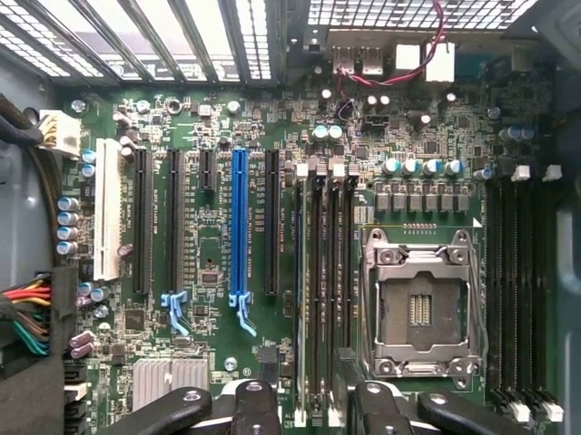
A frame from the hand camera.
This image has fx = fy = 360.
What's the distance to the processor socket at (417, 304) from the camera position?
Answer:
9.0 in
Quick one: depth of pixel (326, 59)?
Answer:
8.9 in
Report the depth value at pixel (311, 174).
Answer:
9.0 in
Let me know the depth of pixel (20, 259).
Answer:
8.0 in
